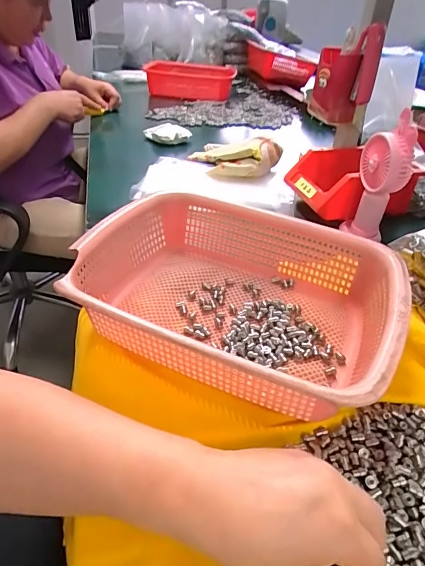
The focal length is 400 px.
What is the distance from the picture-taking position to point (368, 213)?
56.4cm

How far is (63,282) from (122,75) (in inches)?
56.25

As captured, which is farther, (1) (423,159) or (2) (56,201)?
(2) (56,201)

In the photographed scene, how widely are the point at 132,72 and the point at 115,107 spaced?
1.471 feet

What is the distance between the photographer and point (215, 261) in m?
0.486

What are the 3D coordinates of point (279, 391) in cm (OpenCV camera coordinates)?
(5.0, 8.2, 29.8)

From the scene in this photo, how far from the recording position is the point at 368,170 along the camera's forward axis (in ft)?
1.736

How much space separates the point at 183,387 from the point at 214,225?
211 mm

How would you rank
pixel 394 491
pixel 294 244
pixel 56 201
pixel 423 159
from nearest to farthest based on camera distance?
pixel 394 491 < pixel 294 244 < pixel 423 159 < pixel 56 201

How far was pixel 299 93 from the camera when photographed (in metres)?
1.423

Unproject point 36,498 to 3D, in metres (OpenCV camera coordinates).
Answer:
(-0.105, 0.129, 0.235)

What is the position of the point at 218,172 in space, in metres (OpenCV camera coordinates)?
(0.010, -0.195, 0.697)

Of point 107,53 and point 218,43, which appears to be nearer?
point 218,43

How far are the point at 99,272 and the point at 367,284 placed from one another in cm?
27.5

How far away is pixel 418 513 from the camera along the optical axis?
0.270 meters

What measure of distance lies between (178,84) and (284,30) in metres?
1.047

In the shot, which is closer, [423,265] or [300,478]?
[300,478]

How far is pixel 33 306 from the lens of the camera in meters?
1.425

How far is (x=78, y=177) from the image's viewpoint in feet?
3.671

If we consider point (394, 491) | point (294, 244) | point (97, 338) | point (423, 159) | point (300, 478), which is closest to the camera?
point (300, 478)

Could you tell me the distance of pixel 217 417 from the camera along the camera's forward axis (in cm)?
33.3

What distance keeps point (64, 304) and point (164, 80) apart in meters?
0.819

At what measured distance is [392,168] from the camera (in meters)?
0.494
